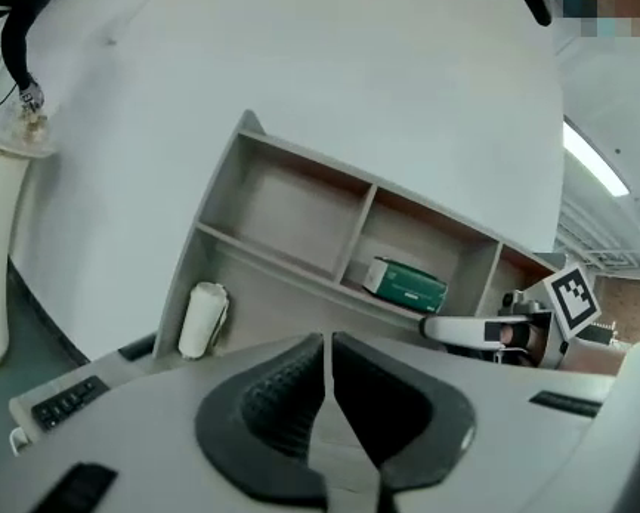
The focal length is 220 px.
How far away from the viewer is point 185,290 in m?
0.478

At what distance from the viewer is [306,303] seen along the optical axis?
1.822ft

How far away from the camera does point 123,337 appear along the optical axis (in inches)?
23.19

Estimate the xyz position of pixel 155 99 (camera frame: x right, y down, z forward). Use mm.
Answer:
(-564, -516, 545)

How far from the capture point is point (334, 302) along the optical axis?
0.551 metres

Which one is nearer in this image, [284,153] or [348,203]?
[284,153]

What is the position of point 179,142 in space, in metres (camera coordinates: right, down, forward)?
(-0.425, -0.332, 0.551)

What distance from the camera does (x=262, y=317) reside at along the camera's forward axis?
1.848 feet

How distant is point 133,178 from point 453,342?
86.7 centimetres

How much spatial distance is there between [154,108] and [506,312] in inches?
39.76

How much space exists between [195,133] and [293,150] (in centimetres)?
37.3

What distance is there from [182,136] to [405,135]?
0.657 m

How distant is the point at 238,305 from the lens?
1.846 ft

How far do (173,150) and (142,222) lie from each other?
0.238 m

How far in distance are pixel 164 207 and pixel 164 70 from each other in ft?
1.743

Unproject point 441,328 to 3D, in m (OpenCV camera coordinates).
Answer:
(0.119, 0.074, 0.204)

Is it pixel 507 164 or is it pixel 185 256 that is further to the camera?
pixel 507 164

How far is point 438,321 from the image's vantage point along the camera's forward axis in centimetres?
20.8

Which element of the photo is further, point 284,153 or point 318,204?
point 318,204

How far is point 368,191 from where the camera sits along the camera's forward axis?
0.432 m

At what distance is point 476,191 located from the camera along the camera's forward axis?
0.541m
